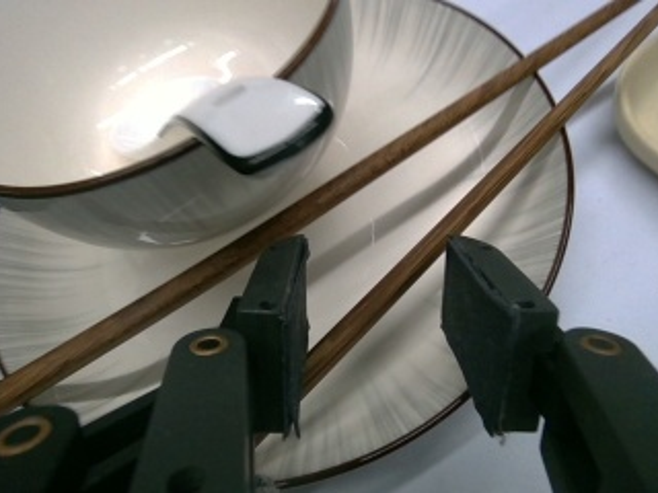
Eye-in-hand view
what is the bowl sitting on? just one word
plate
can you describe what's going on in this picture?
a dark two-fingered gripper is reaching over a plate with a brown rim, with its fingers open on either side of a wooden chopstick. a second chopstick also lies across the plate, and a bowl sits on it with the white handle of a spoon hanging over the edge. part of a cream-colored dish shows at the right.
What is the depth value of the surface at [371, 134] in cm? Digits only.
16.6
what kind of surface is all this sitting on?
it's all on a plain, pale white surface.
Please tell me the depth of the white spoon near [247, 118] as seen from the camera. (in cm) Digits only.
6.8
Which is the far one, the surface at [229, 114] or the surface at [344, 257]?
surface at [344, 257]
